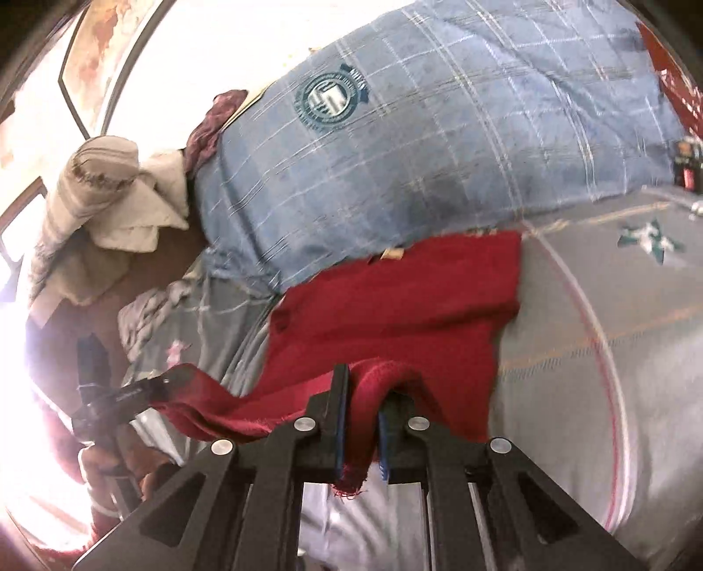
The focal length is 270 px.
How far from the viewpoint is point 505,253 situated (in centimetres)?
28.0

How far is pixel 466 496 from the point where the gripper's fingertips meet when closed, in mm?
87

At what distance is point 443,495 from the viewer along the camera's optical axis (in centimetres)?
4.8

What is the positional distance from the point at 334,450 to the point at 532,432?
7.01 inches

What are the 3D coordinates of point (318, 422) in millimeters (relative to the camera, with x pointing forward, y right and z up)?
(79, -12, -40)

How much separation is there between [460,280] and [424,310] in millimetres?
55

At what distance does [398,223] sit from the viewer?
0.48 meters

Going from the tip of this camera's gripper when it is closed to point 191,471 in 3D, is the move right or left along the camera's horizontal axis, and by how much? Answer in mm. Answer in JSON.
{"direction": "left", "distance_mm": 45}

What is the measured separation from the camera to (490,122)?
0.33 metres

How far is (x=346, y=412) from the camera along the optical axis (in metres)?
0.09

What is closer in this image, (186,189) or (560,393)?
(560,393)

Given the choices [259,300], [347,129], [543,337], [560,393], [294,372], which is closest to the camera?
[560,393]

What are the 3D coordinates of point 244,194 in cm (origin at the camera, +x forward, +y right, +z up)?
(58.7, -27.4, 24.9)

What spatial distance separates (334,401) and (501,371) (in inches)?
7.31

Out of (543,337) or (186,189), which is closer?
(543,337)

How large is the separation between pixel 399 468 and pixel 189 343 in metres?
0.56

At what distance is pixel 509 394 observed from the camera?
192mm

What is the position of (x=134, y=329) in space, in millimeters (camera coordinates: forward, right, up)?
(526, -578, -86)

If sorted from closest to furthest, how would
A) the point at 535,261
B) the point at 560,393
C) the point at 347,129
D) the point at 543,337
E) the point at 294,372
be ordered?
the point at 560,393 → the point at 543,337 → the point at 535,261 → the point at 294,372 → the point at 347,129

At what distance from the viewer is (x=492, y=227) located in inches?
15.95

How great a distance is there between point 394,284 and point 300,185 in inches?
12.36

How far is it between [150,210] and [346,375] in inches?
30.55

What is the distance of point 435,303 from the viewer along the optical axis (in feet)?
0.96

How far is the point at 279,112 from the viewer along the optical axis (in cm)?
46.3

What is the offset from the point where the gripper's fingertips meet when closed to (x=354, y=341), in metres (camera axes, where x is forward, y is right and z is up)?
(0.206, -0.004, -0.019)

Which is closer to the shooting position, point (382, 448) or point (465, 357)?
point (382, 448)

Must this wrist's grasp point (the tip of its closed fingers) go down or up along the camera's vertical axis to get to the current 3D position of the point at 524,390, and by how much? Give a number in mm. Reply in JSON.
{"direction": "down", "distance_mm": 42}
